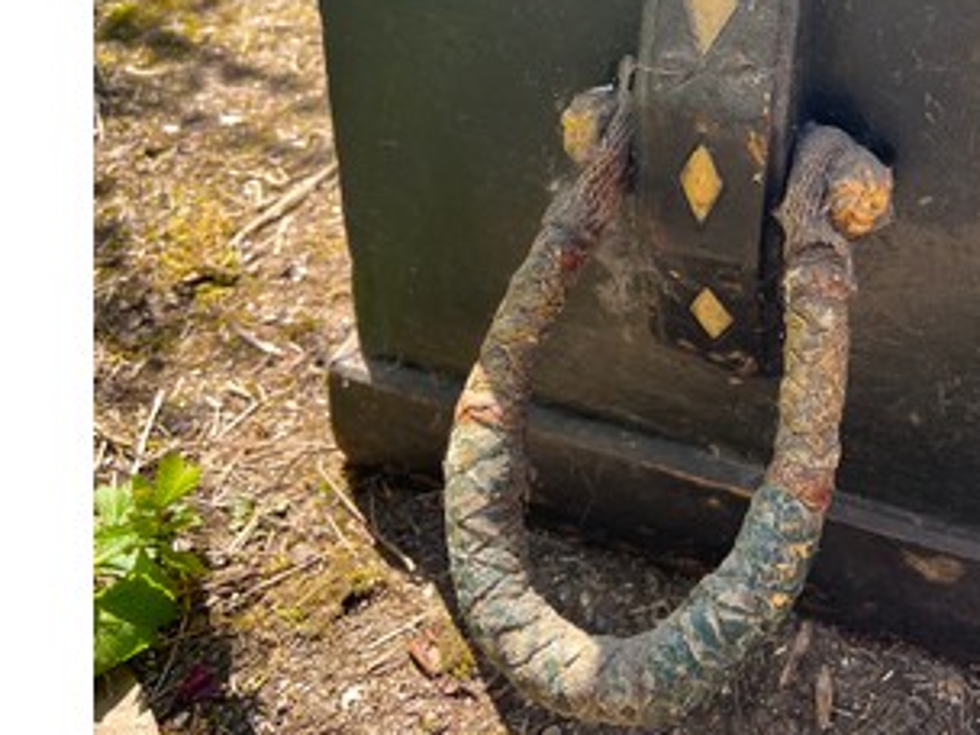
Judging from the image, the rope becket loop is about 10 in long.
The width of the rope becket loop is 6 in.
